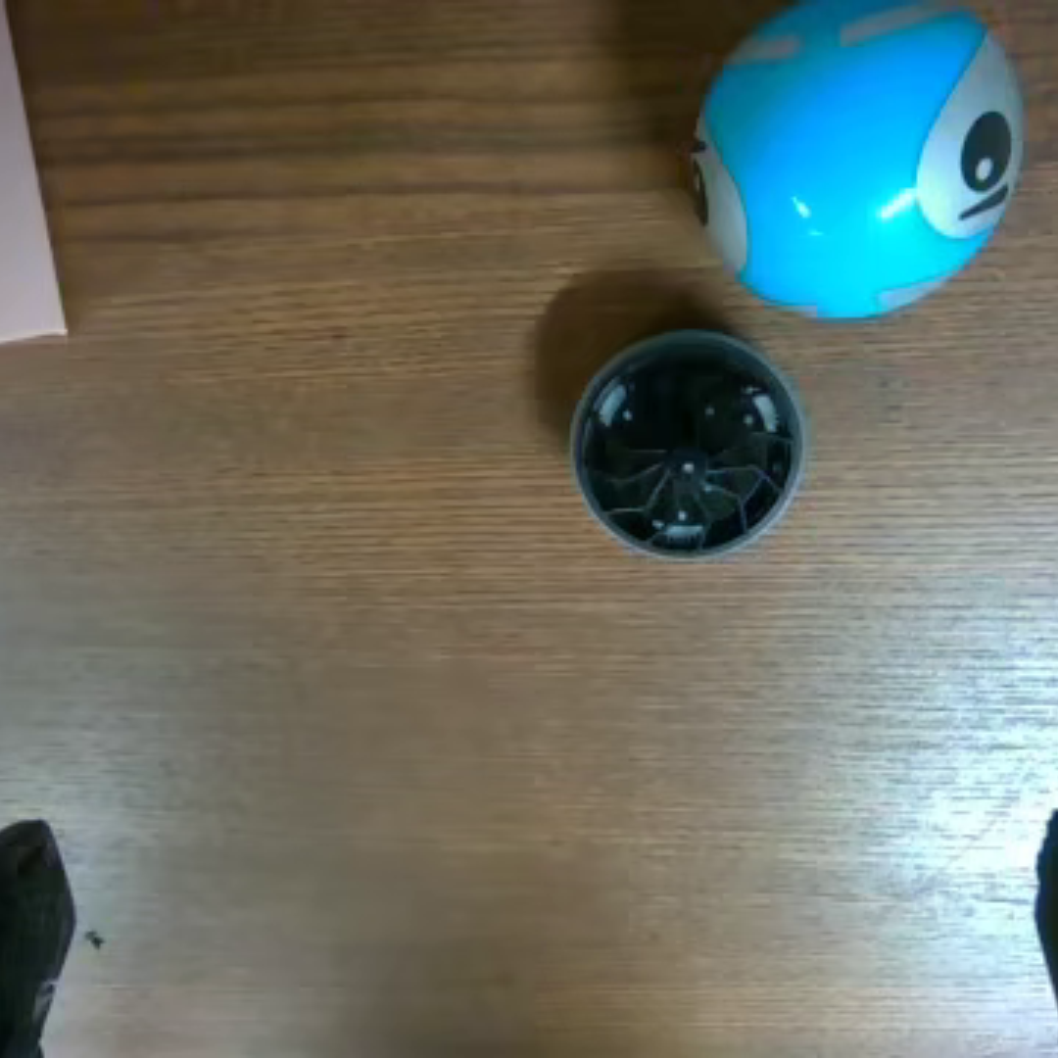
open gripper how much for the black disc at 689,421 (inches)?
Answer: Best guess: 2.0 in.
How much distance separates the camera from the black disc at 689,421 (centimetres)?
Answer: 21.0 cm from the camera.
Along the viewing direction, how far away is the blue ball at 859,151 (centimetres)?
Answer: 16.2 cm from the camera.
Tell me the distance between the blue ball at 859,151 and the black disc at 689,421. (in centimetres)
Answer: ~6.6 cm
